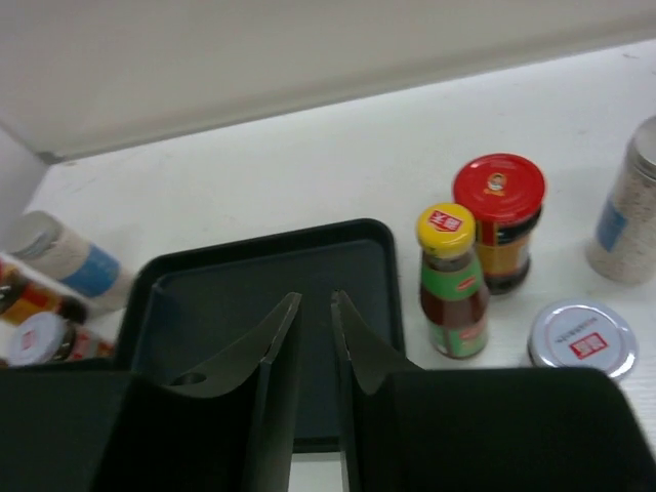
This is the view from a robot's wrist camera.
Operator: If you stretched a string from the white-capped jar at (582, 338) straight to the surface at (413, 342), how long would it be? Use a full sentence. Write "not visible" for anything that's not in the picture.
Robot: distance from the white-capped jar at (582, 338) to the surface at (413, 342) is roughly 6.2 inches
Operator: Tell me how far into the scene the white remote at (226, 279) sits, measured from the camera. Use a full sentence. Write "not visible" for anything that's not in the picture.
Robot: not visible
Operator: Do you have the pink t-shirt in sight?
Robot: no
Operator: How far away does the surface at (450, 233) sit from the point where this was shot? Use a full sentence.
Robot: The camera's distance to the surface at (450, 233) comes out to 8.9 inches.
Operator: Is the surface at (145, 92) nearer to the camera than the surface at (371, 182), or the other way round? Use a full sentence.
Robot: Looking at the surface at (371, 182) and the surface at (145, 92), what sits nearer the lens is the surface at (371, 182).
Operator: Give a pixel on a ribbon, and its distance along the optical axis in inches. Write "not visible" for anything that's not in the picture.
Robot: not visible
Operator: Of the yellow-capped bottle and the surface at (85, 299), which lies nearer to the camera? Use a full sentence. Write "not visible" for anything that's not in the picture.
Robot: The nearer to the camera, of the yellow-capped bottle and the surface at (85, 299), is the yellow-capped bottle.
Operator: Do you see a shaker anywhere?
Robot: yes
